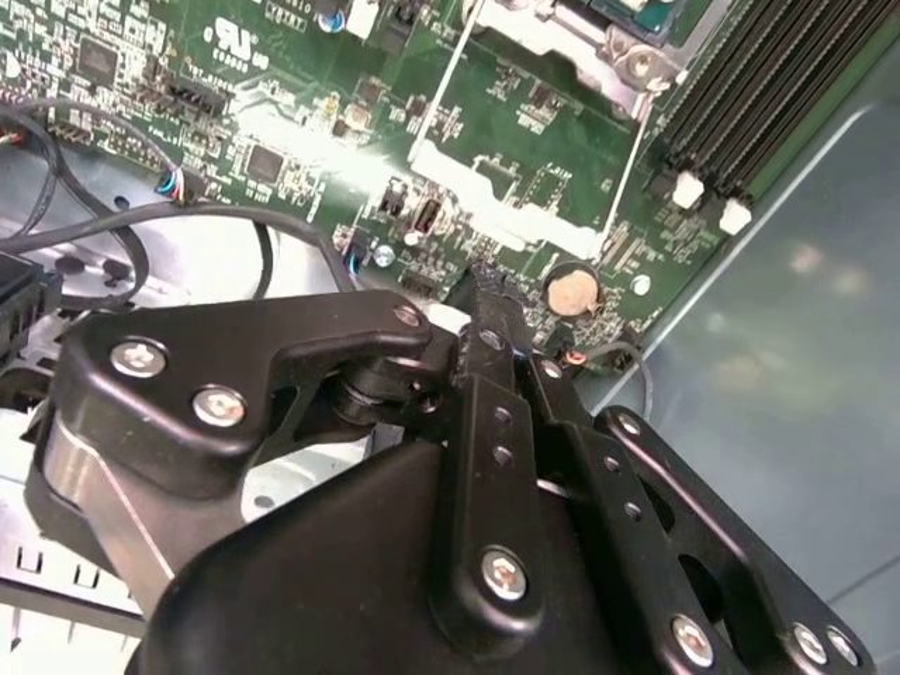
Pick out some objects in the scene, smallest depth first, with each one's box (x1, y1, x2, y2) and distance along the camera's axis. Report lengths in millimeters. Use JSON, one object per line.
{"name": "black memory slot", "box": [734, 0, 899, 187], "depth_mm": 167}
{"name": "black memory slot", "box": [717, 0, 865, 184], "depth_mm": 170}
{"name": "black cable", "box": [6, 97, 181, 173], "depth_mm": 173}
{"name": "black memory slot", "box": [695, 0, 840, 174], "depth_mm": 174}
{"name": "black memory slot", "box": [662, 0, 782, 150], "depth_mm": 178}
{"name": "green motherboard", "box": [0, 0, 755, 347], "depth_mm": 186}
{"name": "black cable", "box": [0, 105, 59, 238], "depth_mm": 193}
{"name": "black cable", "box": [56, 145, 150, 311], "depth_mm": 198}
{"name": "black cable", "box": [252, 222, 274, 300], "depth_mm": 214}
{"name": "black cable", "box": [579, 340, 654, 419], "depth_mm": 216}

